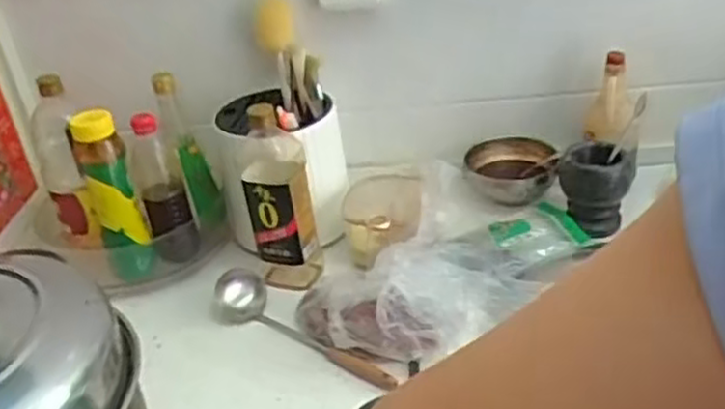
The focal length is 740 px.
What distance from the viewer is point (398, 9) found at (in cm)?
103.4

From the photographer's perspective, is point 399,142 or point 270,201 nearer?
point 270,201

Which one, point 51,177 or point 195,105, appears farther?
point 195,105

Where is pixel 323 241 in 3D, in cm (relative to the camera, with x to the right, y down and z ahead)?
(-5.7, 5.4, 110.3)

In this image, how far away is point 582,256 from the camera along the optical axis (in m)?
1.006

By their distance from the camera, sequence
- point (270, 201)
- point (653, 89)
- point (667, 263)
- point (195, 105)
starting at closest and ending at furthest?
point (667, 263), point (270, 201), point (653, 89), point (195, 105)

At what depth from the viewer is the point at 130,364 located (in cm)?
63.4

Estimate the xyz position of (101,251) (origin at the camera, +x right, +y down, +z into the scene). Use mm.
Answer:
(-364, 66, 1052)

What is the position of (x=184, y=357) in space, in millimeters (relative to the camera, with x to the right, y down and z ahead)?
(-233, 200, 986)

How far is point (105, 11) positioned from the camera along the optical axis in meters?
1.108

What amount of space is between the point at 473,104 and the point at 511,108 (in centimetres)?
6.2

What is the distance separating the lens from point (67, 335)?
1.947ft

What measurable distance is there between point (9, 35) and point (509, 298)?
85.7 centimetres

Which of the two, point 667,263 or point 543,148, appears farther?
point 543,148

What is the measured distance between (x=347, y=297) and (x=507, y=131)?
445 millimetres

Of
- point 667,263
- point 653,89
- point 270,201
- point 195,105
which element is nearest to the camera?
point 667,263

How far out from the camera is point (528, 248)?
102.3 cm

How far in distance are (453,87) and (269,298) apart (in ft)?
1.369

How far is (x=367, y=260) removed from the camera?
3.525 ft

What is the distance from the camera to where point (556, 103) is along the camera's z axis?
115.2 cm

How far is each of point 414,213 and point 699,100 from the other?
0.519 m

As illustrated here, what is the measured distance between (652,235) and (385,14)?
2.786 ft

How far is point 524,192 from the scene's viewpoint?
1125 mm
